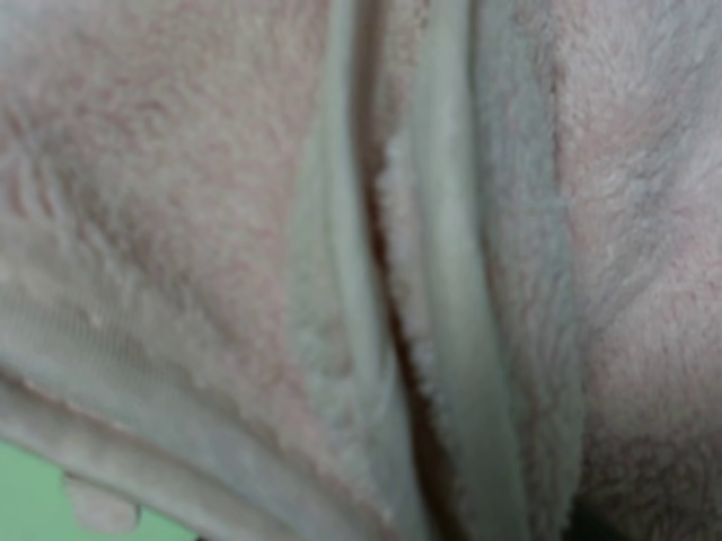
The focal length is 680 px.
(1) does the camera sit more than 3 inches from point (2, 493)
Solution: Yes.
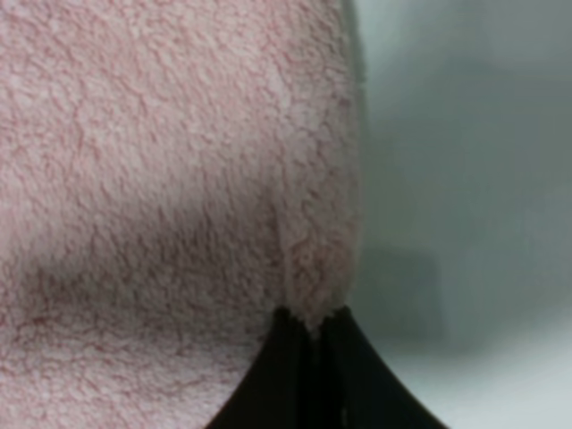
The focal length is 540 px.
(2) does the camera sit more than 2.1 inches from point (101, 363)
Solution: Yes.
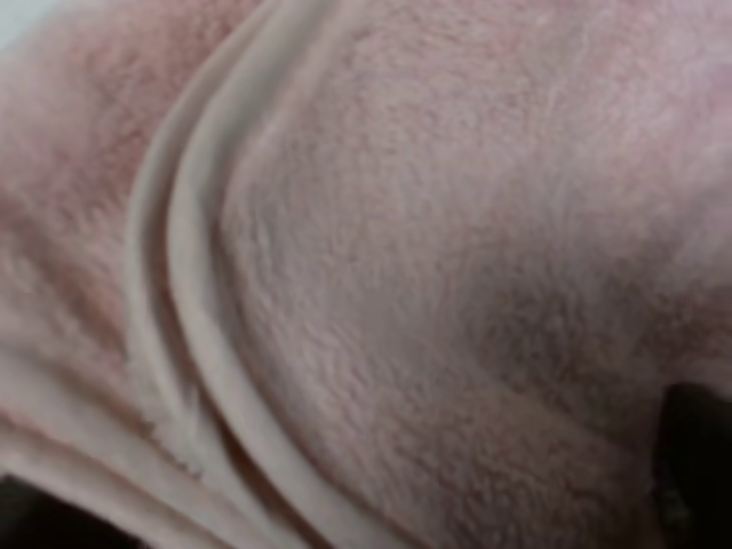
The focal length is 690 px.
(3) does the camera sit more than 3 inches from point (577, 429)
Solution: Yes.
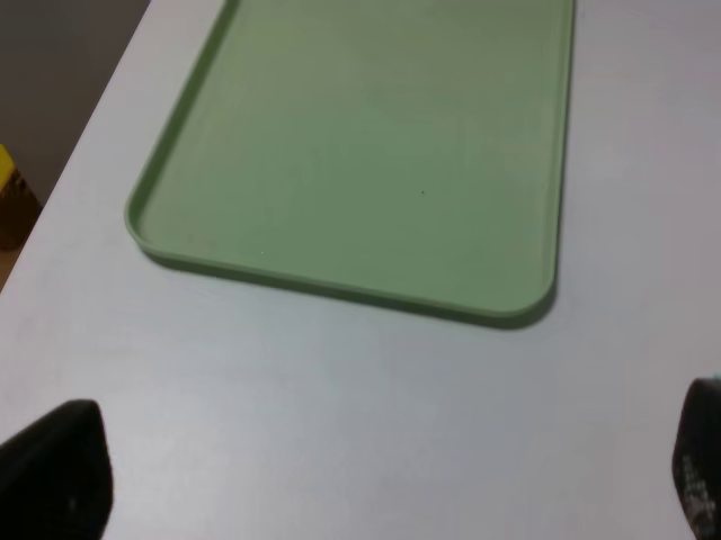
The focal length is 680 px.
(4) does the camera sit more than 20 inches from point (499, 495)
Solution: No.
